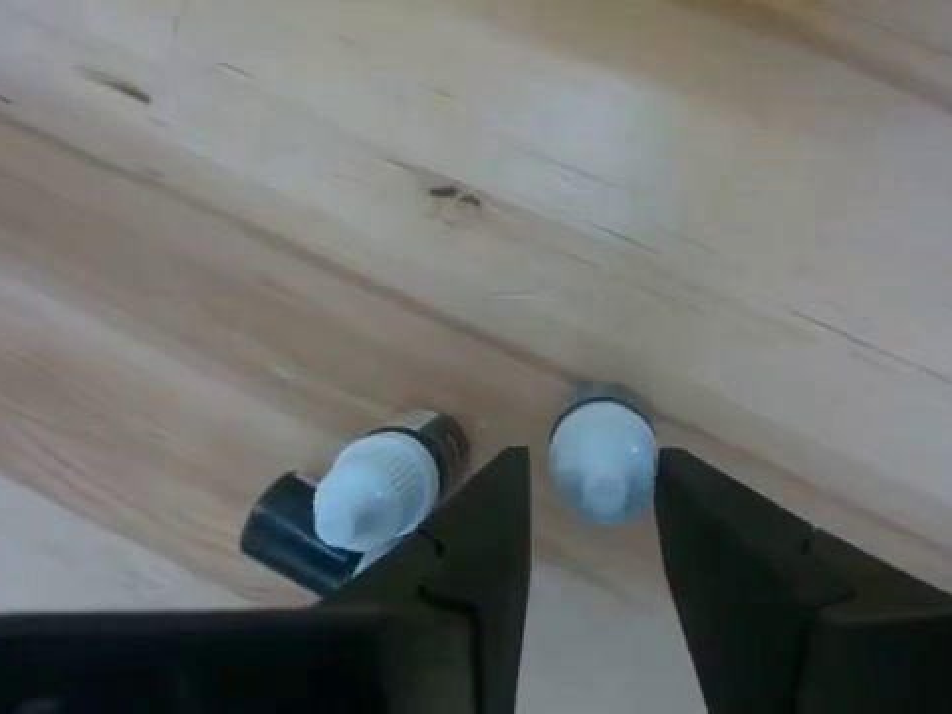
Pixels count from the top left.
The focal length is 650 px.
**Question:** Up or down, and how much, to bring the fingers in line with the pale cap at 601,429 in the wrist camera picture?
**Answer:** 0.2 in up

